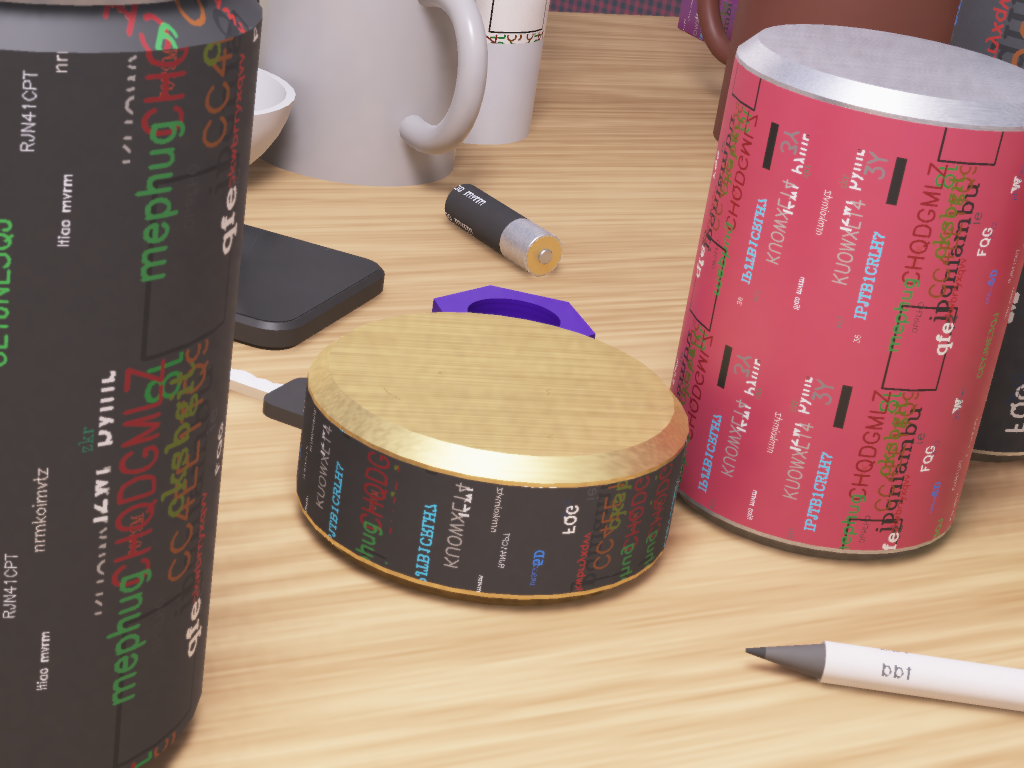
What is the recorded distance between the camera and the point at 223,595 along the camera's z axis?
0.360 m

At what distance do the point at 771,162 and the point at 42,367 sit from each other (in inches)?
7.39

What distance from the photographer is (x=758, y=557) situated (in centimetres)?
40.9

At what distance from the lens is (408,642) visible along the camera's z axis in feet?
1.162

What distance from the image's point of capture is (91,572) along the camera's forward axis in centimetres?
27.0

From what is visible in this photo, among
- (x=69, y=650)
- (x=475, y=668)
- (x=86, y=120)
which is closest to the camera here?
(x=86, y=120)

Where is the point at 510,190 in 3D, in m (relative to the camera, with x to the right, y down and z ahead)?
(-0.001, -0.070, 0.645)

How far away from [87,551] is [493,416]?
123mm

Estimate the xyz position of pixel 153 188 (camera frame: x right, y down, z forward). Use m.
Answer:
(-0.050, -0.028, 0.251)

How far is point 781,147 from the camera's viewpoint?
38.4cm

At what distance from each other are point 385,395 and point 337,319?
0.129 m

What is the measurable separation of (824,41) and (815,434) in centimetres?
9.1

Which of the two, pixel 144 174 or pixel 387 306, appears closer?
pixel 144 174

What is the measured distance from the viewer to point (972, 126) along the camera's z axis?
0.370m

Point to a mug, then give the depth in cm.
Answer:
(375, 86), 61.1 cm

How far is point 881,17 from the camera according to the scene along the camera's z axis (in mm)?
695

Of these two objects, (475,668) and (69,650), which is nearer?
(69,650)

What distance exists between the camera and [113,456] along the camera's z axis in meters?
0.264
